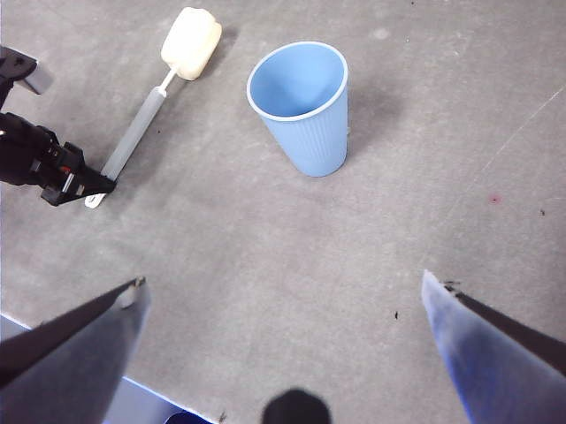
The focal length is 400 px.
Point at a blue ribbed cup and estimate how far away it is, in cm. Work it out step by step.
Pixel: (297, 90)
Endpoints: (297, 42), (297, 168)
Span in pixels = 168 − 42 = 126 px
True span ≈ 11.2 cm
Depth = focal length × true span ÷ span in pixels = 400 × 11.2 ÷ 126 = 35.6 cm
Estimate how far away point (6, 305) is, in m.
0.421
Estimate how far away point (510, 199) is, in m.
0.342
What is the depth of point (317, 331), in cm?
33.3
